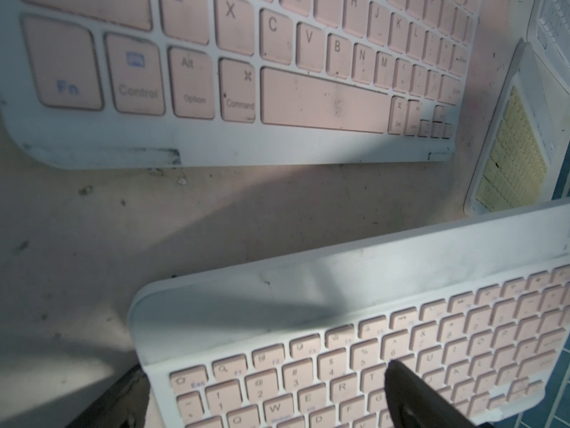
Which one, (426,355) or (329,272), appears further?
(426,355)

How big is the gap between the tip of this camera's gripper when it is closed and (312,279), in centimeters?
3.6

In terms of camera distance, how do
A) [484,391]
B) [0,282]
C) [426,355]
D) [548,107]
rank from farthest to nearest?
[548,107]
[484,391]
[426,355]
[0,282]

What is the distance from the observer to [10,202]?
2.30 inches

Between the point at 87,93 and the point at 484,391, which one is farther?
the point at 484,391

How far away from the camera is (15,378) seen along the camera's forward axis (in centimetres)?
6.4

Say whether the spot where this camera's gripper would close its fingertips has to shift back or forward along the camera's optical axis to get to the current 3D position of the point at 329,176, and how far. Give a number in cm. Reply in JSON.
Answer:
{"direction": "forward", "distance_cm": 3.5}

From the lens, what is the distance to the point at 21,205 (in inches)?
2.36

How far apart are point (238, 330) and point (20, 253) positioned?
0.07 meters

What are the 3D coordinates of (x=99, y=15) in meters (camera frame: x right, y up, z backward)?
(-0.049, 0.049, -0.063)

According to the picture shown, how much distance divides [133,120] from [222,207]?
4.0 centimetres

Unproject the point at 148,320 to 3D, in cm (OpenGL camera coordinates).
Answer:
(-4.8, -3.5, -7.9)

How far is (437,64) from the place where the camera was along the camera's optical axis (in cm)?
16.1

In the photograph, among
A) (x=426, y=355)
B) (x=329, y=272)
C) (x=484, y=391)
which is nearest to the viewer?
(x=329, y=272)

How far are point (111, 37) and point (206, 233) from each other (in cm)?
6.2

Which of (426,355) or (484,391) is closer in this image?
(426,355)

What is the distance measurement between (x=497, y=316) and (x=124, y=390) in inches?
7.40

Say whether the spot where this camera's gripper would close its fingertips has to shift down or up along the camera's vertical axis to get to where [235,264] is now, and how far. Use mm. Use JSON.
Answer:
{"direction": "up", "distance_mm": 35}

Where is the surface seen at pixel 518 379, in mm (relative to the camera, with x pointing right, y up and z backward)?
(160, -106, -169)

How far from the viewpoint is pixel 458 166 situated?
0.22 metres

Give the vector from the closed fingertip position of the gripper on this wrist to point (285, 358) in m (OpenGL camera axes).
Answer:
(0.007, -0.003, -0.010)

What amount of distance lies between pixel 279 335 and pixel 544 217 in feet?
0.48

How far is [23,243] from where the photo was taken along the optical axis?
6.1 cm

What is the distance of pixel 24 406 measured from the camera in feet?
0.22

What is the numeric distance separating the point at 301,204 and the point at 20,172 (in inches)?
3.87

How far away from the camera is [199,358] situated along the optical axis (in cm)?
8.8

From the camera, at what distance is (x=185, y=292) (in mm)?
82
